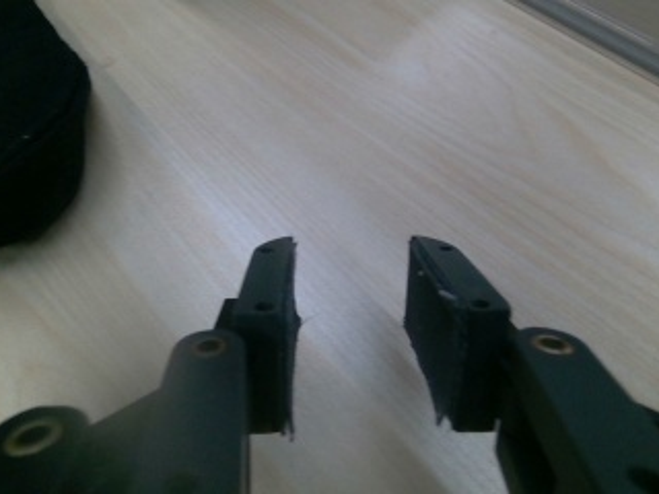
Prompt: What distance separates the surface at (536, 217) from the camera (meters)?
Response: 0.147 meters

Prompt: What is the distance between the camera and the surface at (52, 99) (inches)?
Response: 6.3 inches

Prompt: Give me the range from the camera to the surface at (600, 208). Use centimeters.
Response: 14.9 centimeters

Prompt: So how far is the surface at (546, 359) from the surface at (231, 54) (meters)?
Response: 0.168 meters

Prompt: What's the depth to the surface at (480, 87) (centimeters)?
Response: 17.4 centimeters

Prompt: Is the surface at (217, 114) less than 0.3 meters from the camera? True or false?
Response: true

